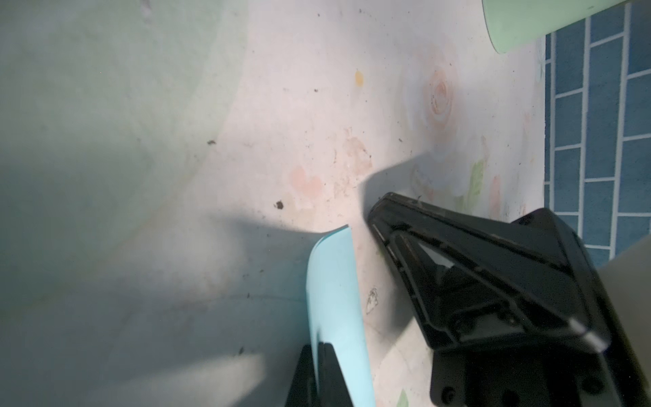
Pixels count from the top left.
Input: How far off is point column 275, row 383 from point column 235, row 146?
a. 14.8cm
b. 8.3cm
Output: b. 8.3cm
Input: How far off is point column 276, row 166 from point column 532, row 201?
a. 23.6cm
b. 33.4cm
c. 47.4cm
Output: c. 47.4cm
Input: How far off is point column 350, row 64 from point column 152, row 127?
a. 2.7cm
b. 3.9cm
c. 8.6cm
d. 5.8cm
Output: c. 8.6cm
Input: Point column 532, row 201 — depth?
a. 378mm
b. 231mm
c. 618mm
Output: a. 378mm
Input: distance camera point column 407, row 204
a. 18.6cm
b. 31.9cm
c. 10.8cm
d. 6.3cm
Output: c. 10.8cm
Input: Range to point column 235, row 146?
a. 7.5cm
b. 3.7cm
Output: a. 7.5cm
